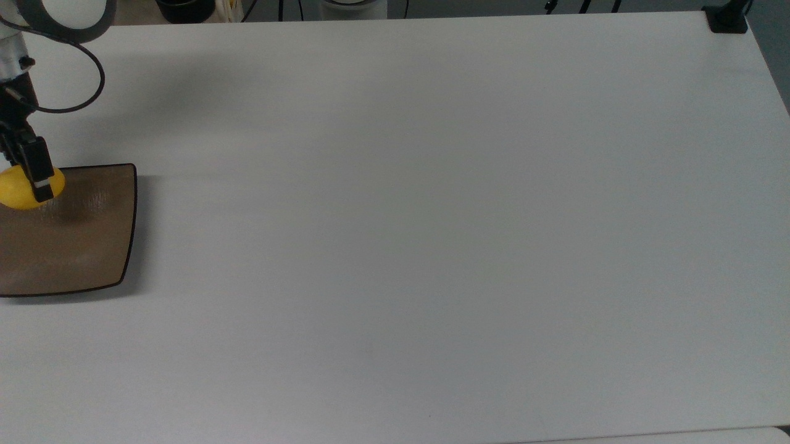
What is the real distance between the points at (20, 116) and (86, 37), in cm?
15.7
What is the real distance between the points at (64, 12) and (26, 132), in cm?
20.2
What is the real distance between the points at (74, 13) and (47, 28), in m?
0.036
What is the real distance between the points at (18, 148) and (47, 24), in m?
0.204
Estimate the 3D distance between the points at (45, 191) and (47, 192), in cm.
0.3
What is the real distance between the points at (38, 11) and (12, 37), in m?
0.101
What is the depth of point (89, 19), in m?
0.623
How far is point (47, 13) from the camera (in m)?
0.598
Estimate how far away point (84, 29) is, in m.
0.628
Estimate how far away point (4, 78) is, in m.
0.681
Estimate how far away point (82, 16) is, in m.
0.615
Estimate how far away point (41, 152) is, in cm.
71.6
